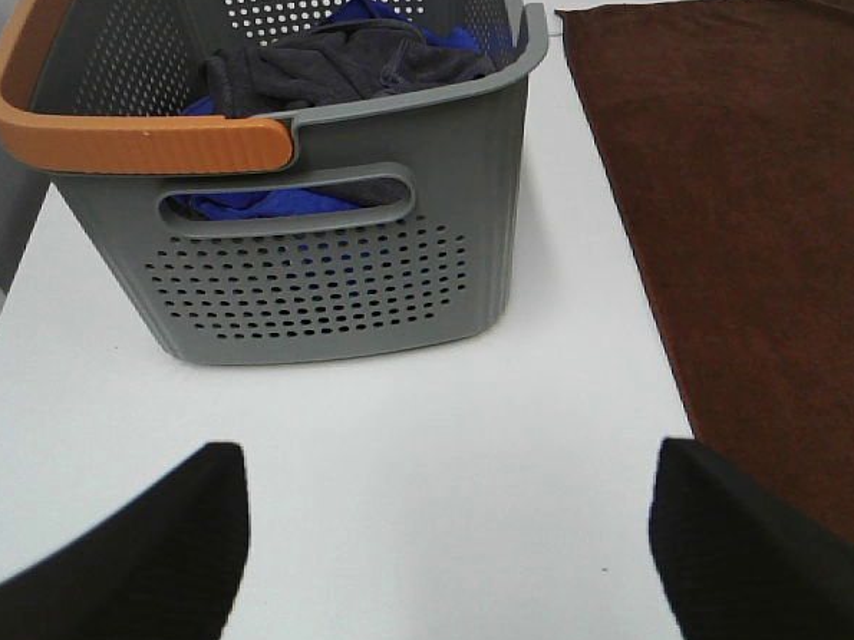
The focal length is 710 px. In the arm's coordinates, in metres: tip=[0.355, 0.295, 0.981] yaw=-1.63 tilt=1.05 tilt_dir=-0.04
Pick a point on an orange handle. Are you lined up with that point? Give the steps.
Orange handle: at (137, 135)
Where the gripper would land if lowered vertically: below the image
Gap right in the image ≈ -0.132 m
Gap up in the image ≈ 0.195 m
Image right, in the arm's axes = (cos(yaw), sin(yaw)) = (cos(-1.63), sin(-1.63)) = (-0.059, -0.998)
Image up, in the arm's axes = (-sin(yaw), cos(yaw)) = (0.998, -0.059)
Move = gap right · image right + gap up · image up = -0.132 · (-0.059, -0.998) + 0.195 · (0.998, -0.059) = (0.202, 0.120) m
New position = tip + move = (0.355, 0.295) + (0.202, 0.120) = (0.557, 0.415) m
Distance to move = √(0.202² + 0.120²) = 0.235 m
Lined up (within 0.02 m)? 0.235 ≥ 0.02, so no
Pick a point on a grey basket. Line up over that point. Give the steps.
Grey basket: at (309, 266)
Where the gripper would land if lowered vertically: below the image
Gap right in the image ≈ -0.076 m
Gap up in the image ≈ 0.202 m
Image right, in the arm's axes = (cos(yaw), sin(yaw)) = (cos(-1.63), sin(-1.63)) = (-0.059, -0.998)
Image up, in the arm's axes = (-sin(yaw), cos(yaw)) = (0.998, -0.059)
Move = gap right · image right + gap up · image up = -0.076 · (-0.059, -0.998) + 0.202 · (0.998, -0.059) = (0.206, 0.064) m
New position = tip + move = (0.355, 0.295) + (0.206, 0.064) = (0.561, 0.359) m
Distance to move = √(0.206² + 0.064²) = 0.216 m
Already lined up (within 0.02 m)? 0.216 ≥ 0.02, so no
